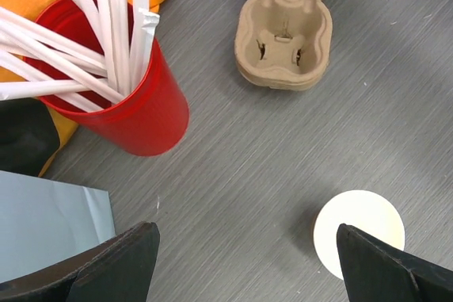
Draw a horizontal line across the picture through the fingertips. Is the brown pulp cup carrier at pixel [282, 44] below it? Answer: no
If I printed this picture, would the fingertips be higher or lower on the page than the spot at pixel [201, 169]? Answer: lower
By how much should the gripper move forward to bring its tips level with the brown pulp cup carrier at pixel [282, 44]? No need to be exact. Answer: 30 cm
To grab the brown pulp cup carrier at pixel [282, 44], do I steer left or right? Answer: right
